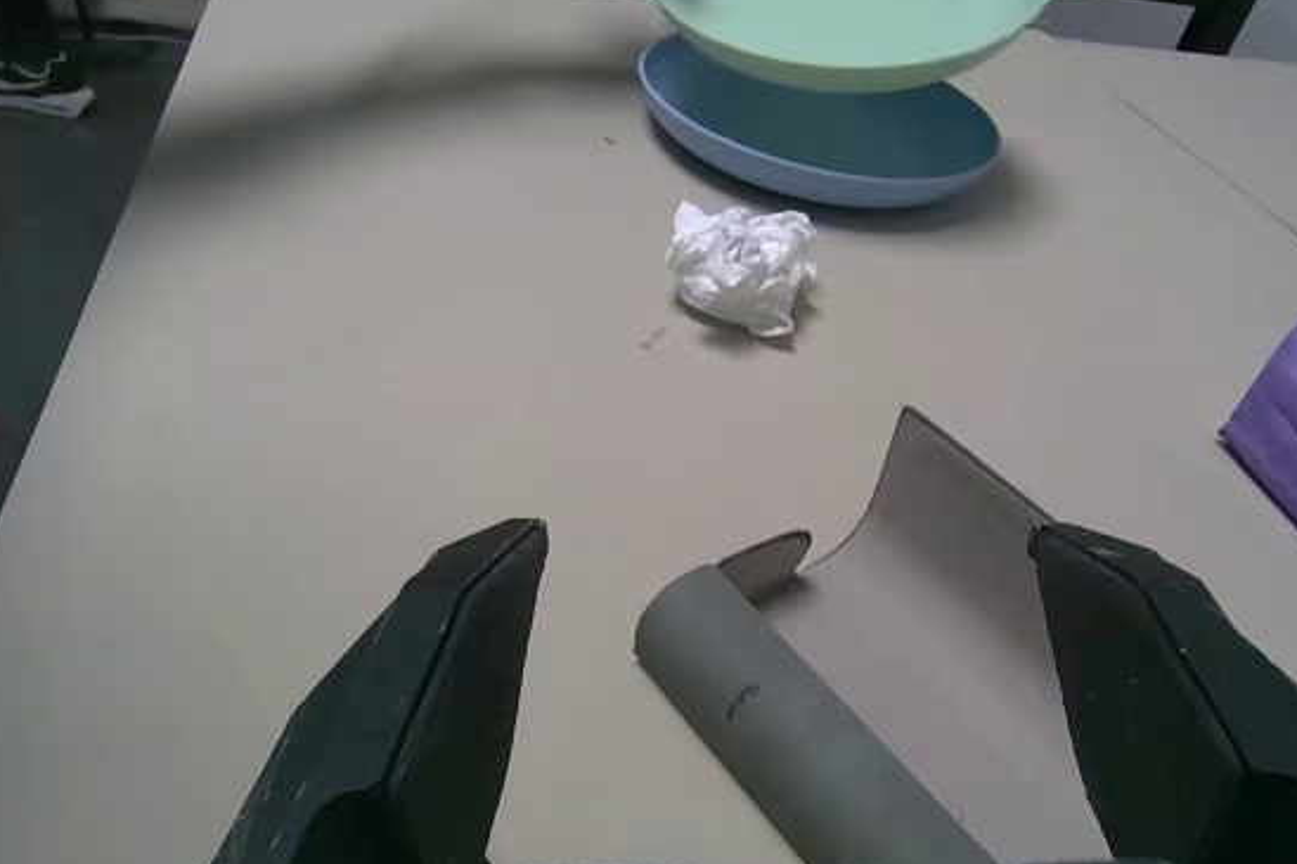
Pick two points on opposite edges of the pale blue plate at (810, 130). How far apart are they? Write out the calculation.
Actual size ≈ 16.9 cm
Endpoints: (647, 100), (989, 163)
Size in pixels = √((989 − 647)² + (163 − 100)²) = 348 px
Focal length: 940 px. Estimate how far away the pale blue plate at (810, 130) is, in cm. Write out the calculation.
Depth = focal length × actual size ÷ size in pixels = 940 × 16.9 ÷ 348 = 45.6 cm
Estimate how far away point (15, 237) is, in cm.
164.9
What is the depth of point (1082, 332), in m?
0.396
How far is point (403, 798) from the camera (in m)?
0.077
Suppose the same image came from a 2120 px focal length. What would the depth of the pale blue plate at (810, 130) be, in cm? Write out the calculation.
Depth = focal length × actual size ÷ size in pixels = 2120 × 16.9 ÷ 348 = 103.0 cm
